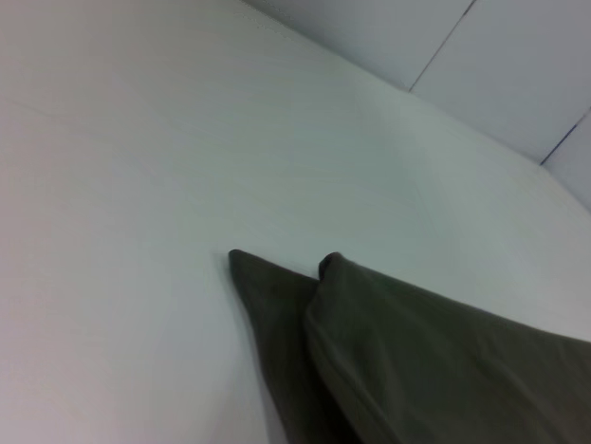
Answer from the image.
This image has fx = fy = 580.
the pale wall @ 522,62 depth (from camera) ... 1.07 m
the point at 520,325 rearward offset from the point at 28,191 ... 0.21 m
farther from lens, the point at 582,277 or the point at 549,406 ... The point at 582,277
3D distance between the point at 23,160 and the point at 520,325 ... 0.40 m
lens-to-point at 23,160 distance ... 0.31 m
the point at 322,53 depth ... 0.91 m
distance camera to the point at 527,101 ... 1.13 m
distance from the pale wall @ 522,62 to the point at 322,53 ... 0.41 m
